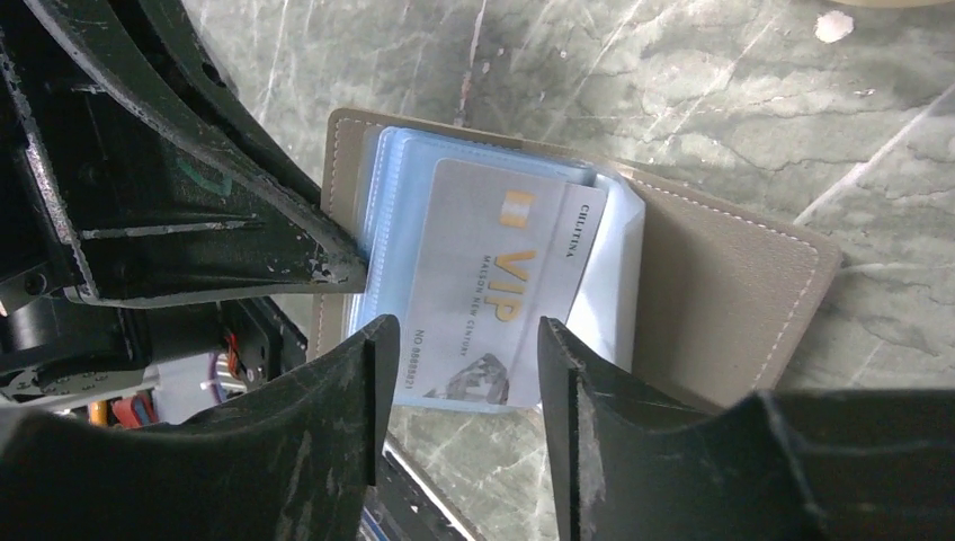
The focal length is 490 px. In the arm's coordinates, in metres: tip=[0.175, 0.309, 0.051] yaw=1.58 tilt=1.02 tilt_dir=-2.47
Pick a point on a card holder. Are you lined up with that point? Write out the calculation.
Card holder: at (738, 269)
Where the gripper would land if lowered vertically: (497, 322)
Offset right in the picture: about 0.064 m
Offset up in the picture: about 0.020 m
Picture right, in the arm's axes = (cos(yaw), sin(yaw)) = (cos(1.58), sin(1.58)) = (-0.009, 1.000)
Picture up, in the arm's axes = (-sin(yaw), cos(yaw)) = (-1.000, -0.009)
Move = offset right * picture right + offset up * picture up = 0.064 * (-0.009, 1.000) + 0.020 * (-1.000, -0.009) = (-0.021, 0.064) m
New position = tip + move = (0.175, 0.309) + (-0.021, 0.064) = (0.154, 0.373) m
Distance to move = sqrt((-0.021)^2 + 0.064^2) = 0.067 m
Lined up (within 0.02 m)? 0.067 >= 0.02, so no
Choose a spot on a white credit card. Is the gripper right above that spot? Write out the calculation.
White credit card: at (511, 222)
Where the gripper would land if lowered vertically: (497, 322)
Offset right in the picture: about 0.009 m
Offset up in the picture: about 0.032 m
Picture right, in the arm's axes = (cos(yaw), sin(yaw)) = (cos(1.58), sin(1.58)) = (-0.009, 1.000)
Picture up, in the arm's axes = (-sin(yaw), cos(yaw)) = (-1.000, -0.009)
Move = offset right * picture right + offset up * picture up = 0.009 * (-0.009, 1.000) + 0.032 * (-1.000, -0.009) = (-0.032, 0.009) m
New position = tip + move = (0.175, 0.309) + (-0.032, 0.009) = (0.143, 0.318) m
Distance to move = sqrt((-0.032)^2 + 0.009^2) = 0.033 m
Lined up (within 0.02 m)? 0.033 >= 0.02, so no
